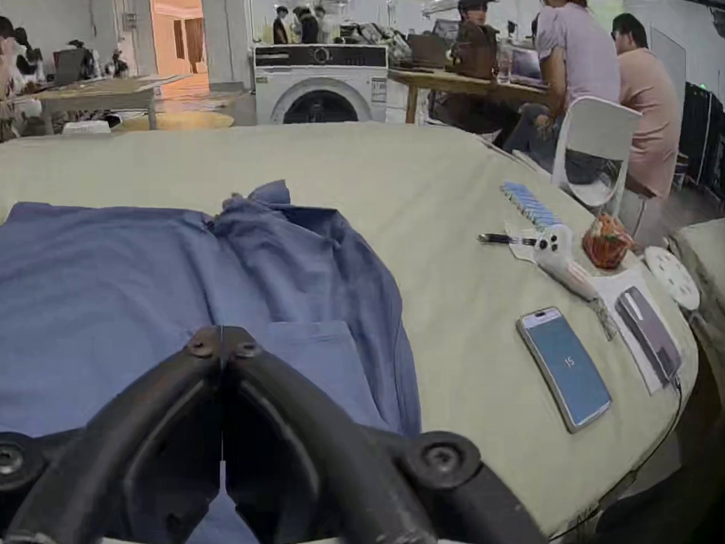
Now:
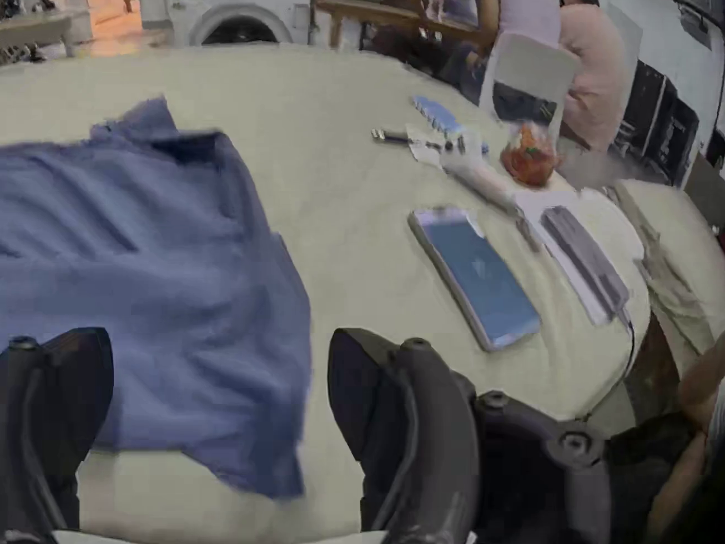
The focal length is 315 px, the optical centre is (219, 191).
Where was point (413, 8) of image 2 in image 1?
[484, 76]
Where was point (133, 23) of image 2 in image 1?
[200, 84]
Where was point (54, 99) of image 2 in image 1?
[159, 181]
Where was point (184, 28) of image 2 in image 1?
[268, 101]
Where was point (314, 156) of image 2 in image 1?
[434, 265]
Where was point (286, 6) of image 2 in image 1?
[365, 80]
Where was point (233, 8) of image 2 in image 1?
[314, 81]
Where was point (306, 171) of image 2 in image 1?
[430, 282]
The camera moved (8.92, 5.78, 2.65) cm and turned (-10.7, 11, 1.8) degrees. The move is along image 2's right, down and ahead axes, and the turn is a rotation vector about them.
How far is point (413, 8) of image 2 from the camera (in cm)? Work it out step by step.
In image 1: (484, 76)
Lens distortion: too large to triangulate
Depth ≈ 104.1 cm
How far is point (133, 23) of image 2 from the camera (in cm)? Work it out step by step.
In image 1: (200, 84)
Lens distortion: too large to triangulate
Depth ≈ 558.6 cm
